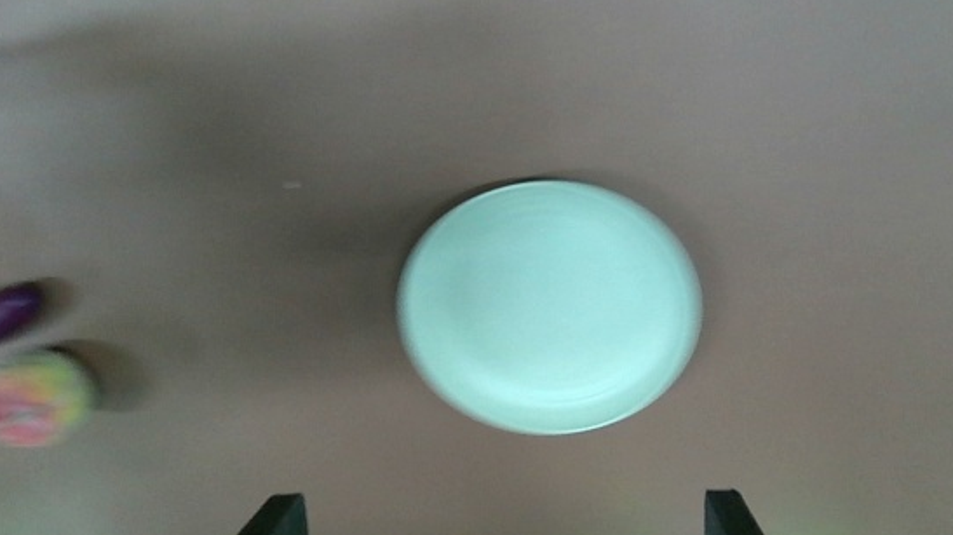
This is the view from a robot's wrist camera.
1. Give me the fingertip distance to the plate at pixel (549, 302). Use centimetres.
About 37.2 centimeters.
